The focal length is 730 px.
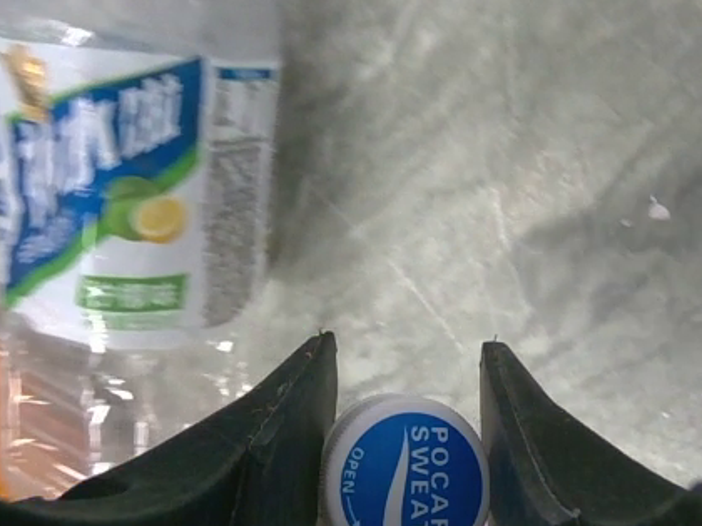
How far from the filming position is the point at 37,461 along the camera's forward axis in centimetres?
20.6

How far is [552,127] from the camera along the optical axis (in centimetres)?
17.7

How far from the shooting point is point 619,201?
172 mm

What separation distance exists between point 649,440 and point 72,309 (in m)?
0.147

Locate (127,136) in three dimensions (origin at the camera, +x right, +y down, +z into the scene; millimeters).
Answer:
(-49, -28, 166)

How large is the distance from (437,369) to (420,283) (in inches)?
1.02

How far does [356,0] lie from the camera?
19.8cm

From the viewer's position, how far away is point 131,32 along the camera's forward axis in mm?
162

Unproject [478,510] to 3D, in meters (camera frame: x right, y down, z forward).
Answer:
(0.021, 0.039, 0.114)

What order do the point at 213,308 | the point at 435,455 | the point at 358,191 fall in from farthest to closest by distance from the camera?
the point at 358,191, the point at 213,308, the point at 435,455

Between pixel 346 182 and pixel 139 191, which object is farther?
pixel 346 182

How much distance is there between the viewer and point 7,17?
0.555ft

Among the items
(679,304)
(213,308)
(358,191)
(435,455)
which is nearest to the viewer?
(435,455)

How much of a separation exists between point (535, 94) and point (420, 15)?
3.8 cm

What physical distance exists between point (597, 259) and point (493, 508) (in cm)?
8.8

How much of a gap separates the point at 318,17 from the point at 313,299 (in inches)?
3.26

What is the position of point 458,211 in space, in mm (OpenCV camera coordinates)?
(30, -14, 195)

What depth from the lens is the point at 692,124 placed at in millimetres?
160

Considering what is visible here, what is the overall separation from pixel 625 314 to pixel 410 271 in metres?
0.061

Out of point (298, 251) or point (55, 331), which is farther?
point (298, 251)

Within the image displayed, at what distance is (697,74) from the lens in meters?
0.157

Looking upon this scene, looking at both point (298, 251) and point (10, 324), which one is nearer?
point (10, 324)

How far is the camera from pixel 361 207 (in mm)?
210
